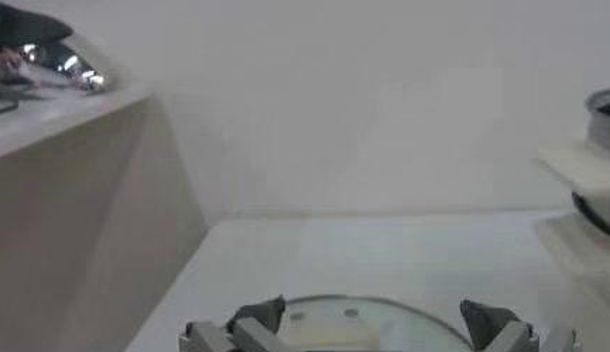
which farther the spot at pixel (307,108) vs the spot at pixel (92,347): spot at pixel (92,347)
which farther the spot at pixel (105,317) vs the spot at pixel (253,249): spot at pixel (105,317)
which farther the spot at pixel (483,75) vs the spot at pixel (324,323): spot at pixel (483,75)
